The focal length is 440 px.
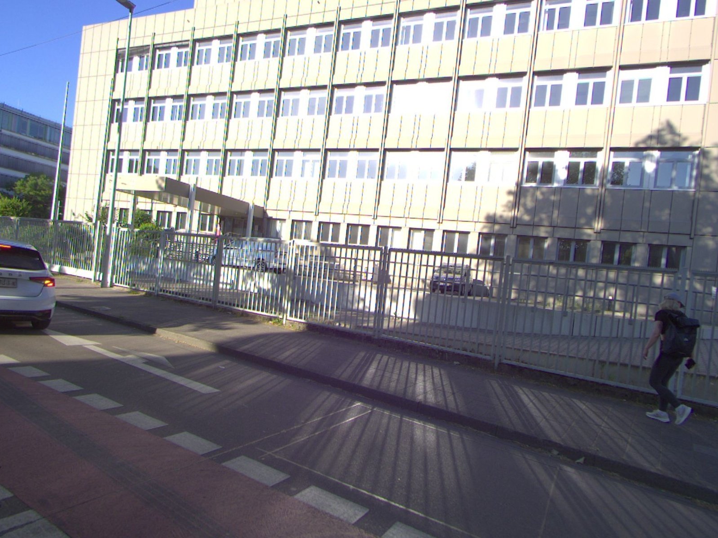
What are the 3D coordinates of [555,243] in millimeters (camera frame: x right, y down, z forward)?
(11899, -1462, 26763)

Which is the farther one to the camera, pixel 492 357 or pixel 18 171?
pixel 18 171

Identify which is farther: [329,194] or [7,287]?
[329,194]

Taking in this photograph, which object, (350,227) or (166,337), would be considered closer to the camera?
(166,337)

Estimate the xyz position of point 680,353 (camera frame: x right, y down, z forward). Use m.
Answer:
(4.00, 1.02, 5.46)

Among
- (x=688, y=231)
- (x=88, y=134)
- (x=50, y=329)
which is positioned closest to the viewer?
(x=50, y=329)

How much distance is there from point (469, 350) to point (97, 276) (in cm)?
1309

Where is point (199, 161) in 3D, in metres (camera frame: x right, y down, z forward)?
(-13.66, -8.92, 38.40)

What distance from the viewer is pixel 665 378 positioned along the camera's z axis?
18.5 feet

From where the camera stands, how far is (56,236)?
55.8 feet

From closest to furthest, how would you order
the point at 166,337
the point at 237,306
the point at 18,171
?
the point at 166,337 → the point at 237,306 → the point at 18,171

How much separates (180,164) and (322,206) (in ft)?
48.3

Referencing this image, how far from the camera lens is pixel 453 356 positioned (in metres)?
8.14

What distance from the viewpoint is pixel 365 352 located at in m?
8.30

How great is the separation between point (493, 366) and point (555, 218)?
21818 millimetres

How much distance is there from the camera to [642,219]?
25.1 m

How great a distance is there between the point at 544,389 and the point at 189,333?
255 inches

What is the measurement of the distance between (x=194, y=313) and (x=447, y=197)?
21.9 metres

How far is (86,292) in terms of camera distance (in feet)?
42.4

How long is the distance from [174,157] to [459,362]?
3802 cm

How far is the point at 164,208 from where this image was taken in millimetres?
39317

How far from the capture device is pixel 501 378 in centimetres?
738

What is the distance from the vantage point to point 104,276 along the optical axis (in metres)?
14.1
